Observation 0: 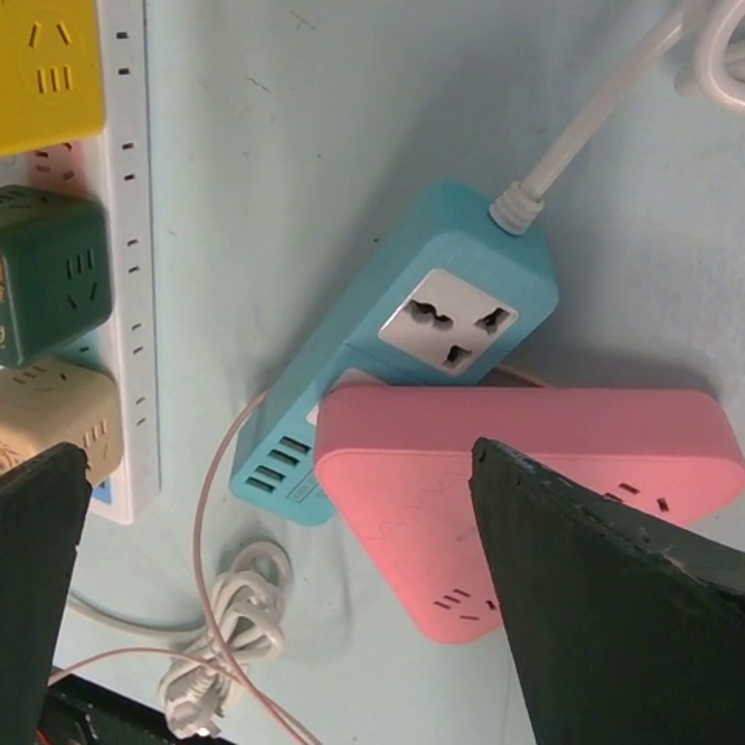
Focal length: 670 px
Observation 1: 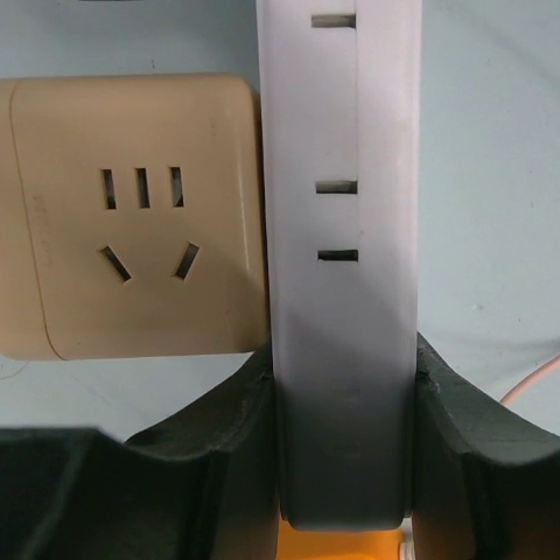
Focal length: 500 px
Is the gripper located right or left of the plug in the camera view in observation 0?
right

